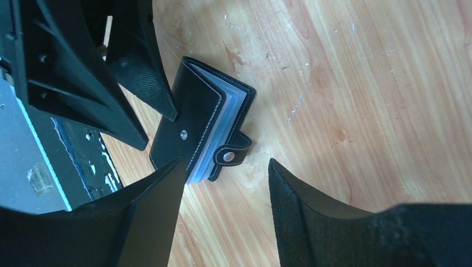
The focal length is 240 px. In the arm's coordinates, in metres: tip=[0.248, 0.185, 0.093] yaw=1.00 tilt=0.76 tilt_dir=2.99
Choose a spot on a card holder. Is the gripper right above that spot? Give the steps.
Card holder: at (187, 136)
Going straight down, the gripper lands at: (257, 139)
Error right in the picture ≈ -0.048 m
Error up in the picture ≈ 0.007 m
Picture right, in the arm's axes = (cos(yaw), sin(yaw)) = (cos(1.00), sin(1.00)) = (0.540, 0.841)
Picture up, in the arm's axes = (-sin(yaw), cos(yaw)) = (-0.841, 0.540)
Move = error right × picture right + error up × picture up = -0.048 × (0.540, 0.841) + 0.007 × (-0.841, 0.540) = (-0.032, -0.037) m
New position = tip + move = (0.248, 0.185) + (-0.032, -0.037) = (0.216, 0.148) m
Length of the move = √((-0.032)² + (-0.037)²) = 0.049 m
Lined up (within 0.02 m)? 0.049 ≥ 0.02, so no
